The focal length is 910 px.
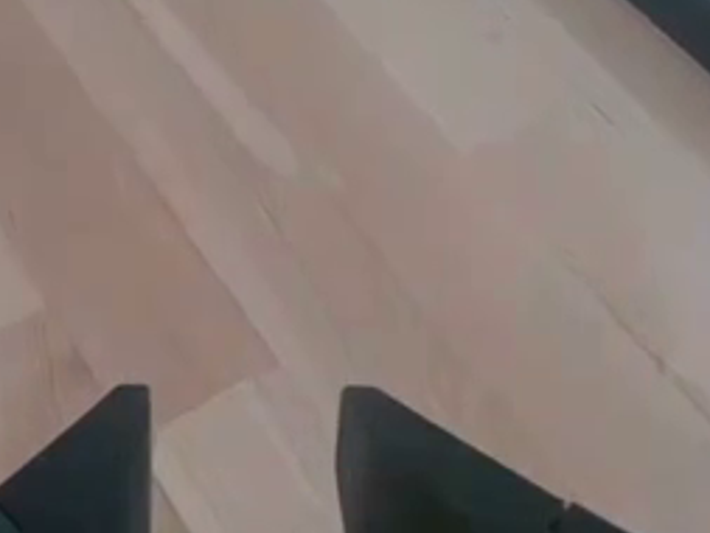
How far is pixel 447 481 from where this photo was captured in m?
0.086

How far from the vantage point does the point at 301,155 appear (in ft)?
0.983

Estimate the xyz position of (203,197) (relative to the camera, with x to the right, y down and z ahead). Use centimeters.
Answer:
(-4.7, -2.2, 28.3)

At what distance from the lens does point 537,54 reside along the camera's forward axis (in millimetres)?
346

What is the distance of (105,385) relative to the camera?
243 mm

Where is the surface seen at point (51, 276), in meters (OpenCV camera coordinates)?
(-0.088, 0.003, 0.256)

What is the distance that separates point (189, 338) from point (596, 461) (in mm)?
117

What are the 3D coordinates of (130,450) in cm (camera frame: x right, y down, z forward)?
(-2.2, 1.8, 8.7)

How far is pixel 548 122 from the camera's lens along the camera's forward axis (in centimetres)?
33.0

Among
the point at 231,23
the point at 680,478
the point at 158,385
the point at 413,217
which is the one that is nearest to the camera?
the point at 158,385

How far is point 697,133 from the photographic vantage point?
1.117ft

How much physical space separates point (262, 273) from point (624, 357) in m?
0.108

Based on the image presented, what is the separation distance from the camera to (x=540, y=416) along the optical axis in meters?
0.270

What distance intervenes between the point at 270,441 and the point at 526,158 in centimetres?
13.4

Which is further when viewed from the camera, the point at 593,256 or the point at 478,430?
the point at 593,256

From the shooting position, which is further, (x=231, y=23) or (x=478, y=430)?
(x=231, y=23)

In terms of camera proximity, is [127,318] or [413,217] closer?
[127,318]

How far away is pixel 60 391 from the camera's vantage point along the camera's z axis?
0.784 ft

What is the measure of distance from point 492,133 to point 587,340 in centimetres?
7.8

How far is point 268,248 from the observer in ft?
0.913

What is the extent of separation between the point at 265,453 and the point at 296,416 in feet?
0.047

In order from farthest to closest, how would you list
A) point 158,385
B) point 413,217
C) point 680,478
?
point 413,217
point 680,478
point 158,385
